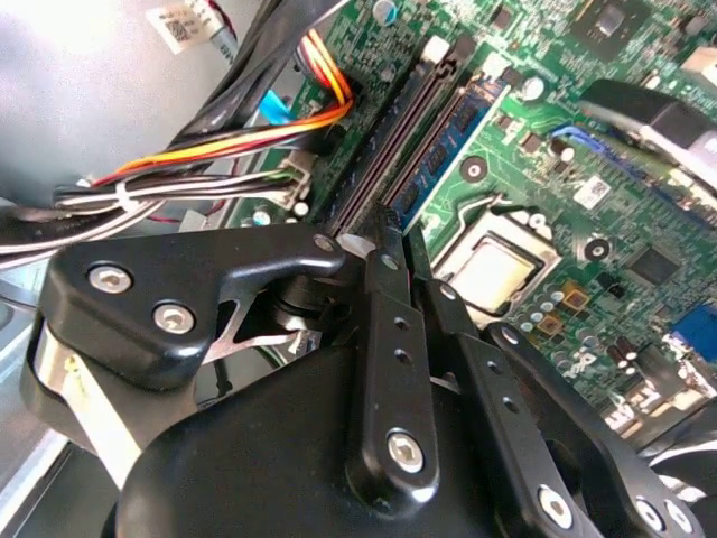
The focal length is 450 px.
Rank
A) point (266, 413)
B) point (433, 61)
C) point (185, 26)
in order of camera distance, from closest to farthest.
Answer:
point (266, 413), point (185, 26), point (433, 61)

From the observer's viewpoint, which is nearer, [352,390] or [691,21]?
[352,390]

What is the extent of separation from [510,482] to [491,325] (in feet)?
0.191

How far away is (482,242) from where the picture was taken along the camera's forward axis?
0.207 meters

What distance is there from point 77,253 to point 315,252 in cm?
5.3

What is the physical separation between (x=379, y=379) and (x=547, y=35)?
0.156 m

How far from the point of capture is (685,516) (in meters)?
0.082

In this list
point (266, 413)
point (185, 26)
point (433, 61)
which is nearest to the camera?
point (266, 413)

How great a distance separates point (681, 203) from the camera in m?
0.158

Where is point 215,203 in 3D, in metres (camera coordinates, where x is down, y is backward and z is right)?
(-0.030, -0.217, -0.069)

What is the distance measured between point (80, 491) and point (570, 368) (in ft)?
0.887

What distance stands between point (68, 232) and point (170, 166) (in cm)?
4.1

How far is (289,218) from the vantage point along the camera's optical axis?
20.0 centimetres

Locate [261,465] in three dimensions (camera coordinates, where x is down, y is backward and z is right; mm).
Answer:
(28, -62, -13)

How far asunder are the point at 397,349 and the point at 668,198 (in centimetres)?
18.0

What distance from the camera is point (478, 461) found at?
0.257 feet

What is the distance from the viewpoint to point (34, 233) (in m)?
0.138

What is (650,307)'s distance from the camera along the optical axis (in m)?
0.229

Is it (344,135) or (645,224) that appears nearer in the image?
(344,135)

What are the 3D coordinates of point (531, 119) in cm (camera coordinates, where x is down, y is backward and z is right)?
(-6.1, -18.3, 7.2)

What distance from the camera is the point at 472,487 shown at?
73 mm

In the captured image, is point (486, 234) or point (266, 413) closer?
point (266, 413)

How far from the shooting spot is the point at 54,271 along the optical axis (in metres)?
0.070
